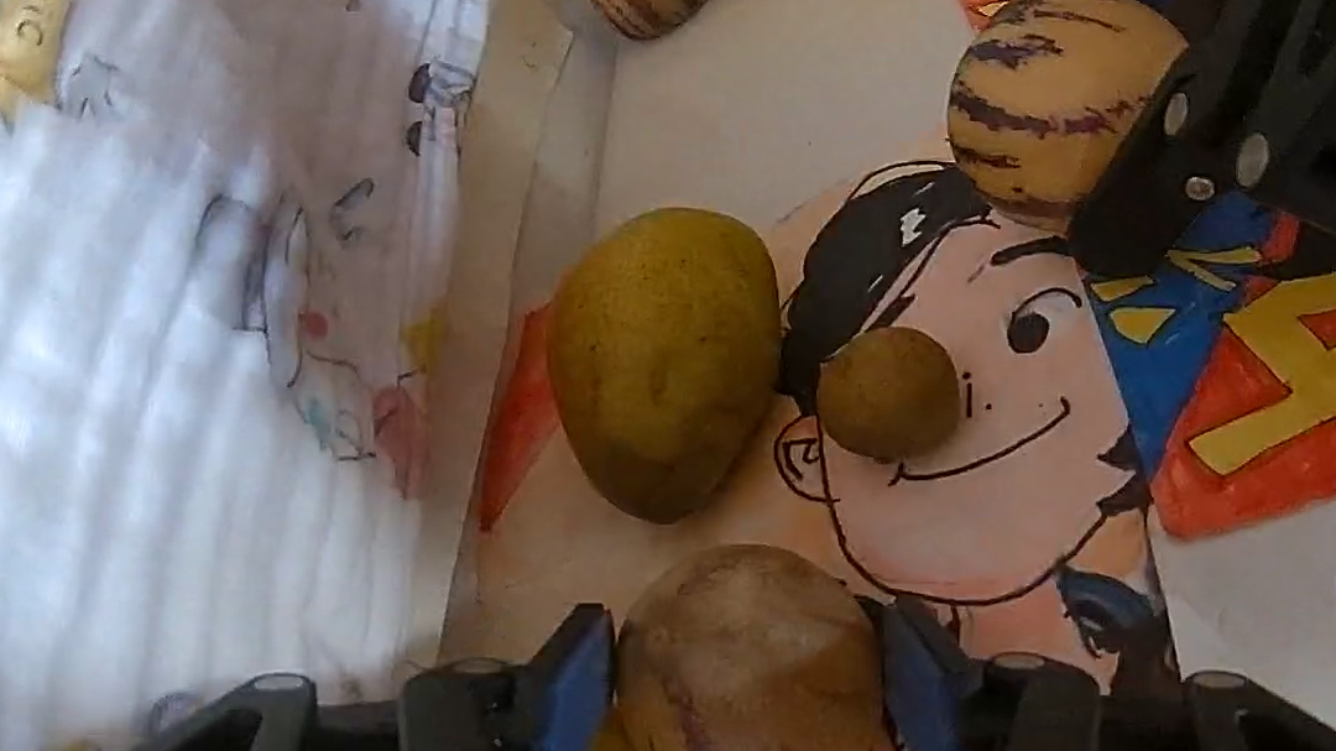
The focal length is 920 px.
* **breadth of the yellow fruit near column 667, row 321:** 2.0 inches.
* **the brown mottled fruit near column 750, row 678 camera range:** 5.5 inches.
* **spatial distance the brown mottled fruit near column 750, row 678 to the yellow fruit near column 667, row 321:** 3.2 inches.
